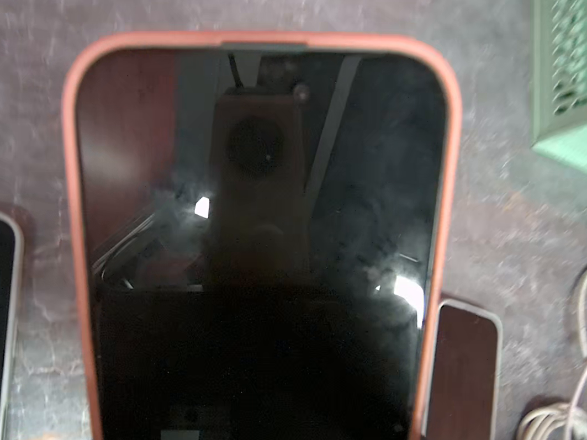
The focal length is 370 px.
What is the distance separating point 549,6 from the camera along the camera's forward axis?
0.43m

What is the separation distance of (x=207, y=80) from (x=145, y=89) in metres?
0.01

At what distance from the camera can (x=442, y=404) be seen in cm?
29.0

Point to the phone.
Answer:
(255, 203)

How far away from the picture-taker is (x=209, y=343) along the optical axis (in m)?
0.08

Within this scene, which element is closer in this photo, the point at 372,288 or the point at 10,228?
the point at 372,288

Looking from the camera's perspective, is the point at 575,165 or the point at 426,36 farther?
the point at 575,165

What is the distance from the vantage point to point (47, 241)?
0.613ft

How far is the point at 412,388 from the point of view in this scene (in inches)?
3.29

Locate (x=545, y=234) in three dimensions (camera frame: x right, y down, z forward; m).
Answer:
(0.250, 0.015, 0.402)

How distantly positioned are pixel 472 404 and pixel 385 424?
0.27 m

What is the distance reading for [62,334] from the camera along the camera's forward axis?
0.18m

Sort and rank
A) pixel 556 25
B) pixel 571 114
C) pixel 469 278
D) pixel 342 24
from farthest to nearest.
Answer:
pixel 556 25
pixel 571 114
pixel 469 278
pixel 342 24

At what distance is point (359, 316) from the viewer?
0.08 m

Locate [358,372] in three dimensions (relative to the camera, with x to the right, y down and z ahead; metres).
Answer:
(0.014, 0.031, 0.082)

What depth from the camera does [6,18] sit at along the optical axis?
19.6 centimetres

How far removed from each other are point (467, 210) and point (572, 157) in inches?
6.41

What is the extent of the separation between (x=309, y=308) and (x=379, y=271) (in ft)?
0.06
